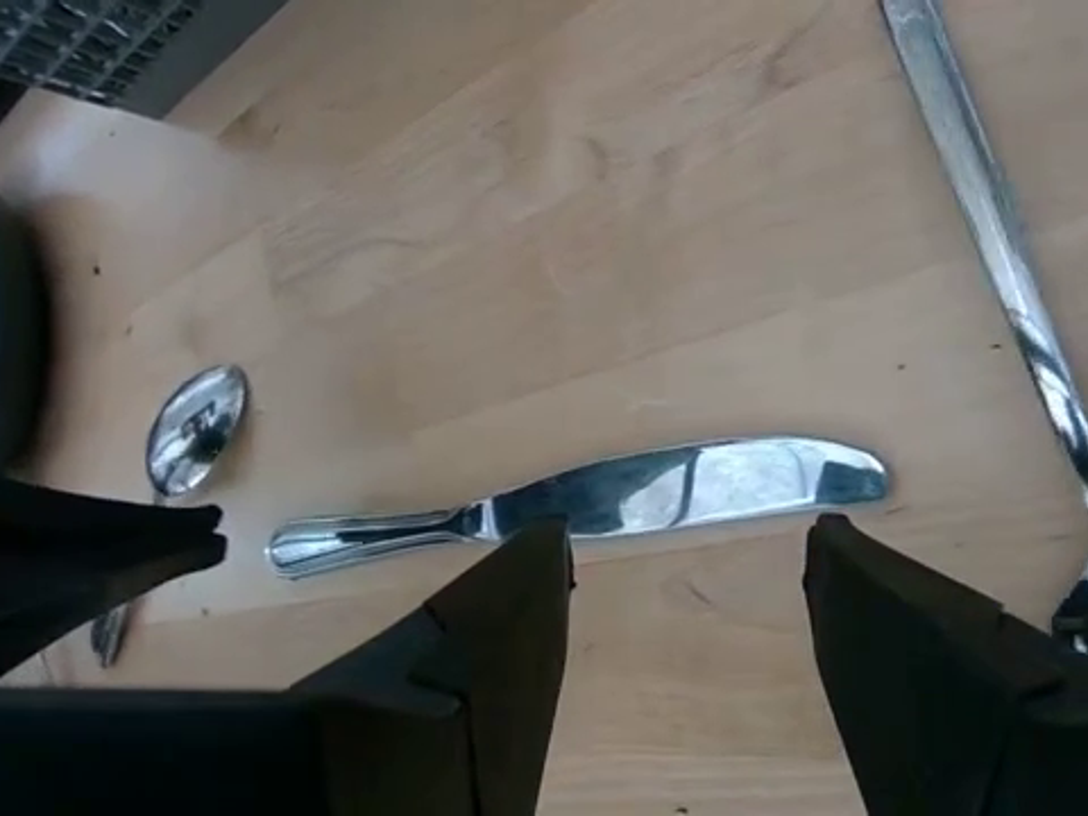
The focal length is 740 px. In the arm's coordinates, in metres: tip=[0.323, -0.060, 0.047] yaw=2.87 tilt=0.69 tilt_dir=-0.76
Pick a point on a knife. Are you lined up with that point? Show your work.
Knife: at (731, 479)
Where the gripper would land if it went straight down: (821, 490)
Gap right in the picture: about -0.021 m
Gap up in the picture: about 0.000 m
Picture right, in the arm's axes = (cos(yaw), sin(yaw)) = (cos(2.87), sin(2.87)) = (-0.963, 0.268)
Picture up, in the arm's axes = (-sin(yaw), cos(yaw)) = (-0.268, -0.963)
Move = gap right * picture right + gap up * picture up = -0.021 * (-0.963, 0.268) + 0.000 * (-0.268, -0.963) = (0.020, -0.006) m
New position = tip + move = (0.323, -0.060) + (0.020, -0.006) = (0.343, -0.066) m
Length of the move = sqrt(0.020^2 + (-0.006)^2) = 0.021 m
Lined up (within 0.02 m)? 0.021 >= 0.02, so no
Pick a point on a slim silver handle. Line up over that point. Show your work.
Slim silver handle: at (1003, 214)
Where the gripper would land if it went straight down: (821, 490)
Gap right in the picture: about 0.032 m
Gap up in the picture: about 0.053 m
Picture right, in the arm's axes = (cos(yaw), sin(yaw)) = (cos(2.87), sin(2.87)) = (-0.963, 0.268)
Picture up, in the arm's axes = (-sin(yaw), cos(yaw)) = (-0.268, -0.963)
Move = gap right * picture right + gap up * picture up = 0.032 * (-0.963, 0.268) + 0.053 * (-0.268, -0.963) = (-0.045, -0.042) m
New position = tip + move = (0.323, -0.060) + (-0.045, -0.042) = (0.278, -0.102) m
Length of the move = sqrt((-0.045)^2 + (-0.042)^2) = 0.062 m
Lined up before moving (within 0.02 m)? 0.062 >= 0.02, so no
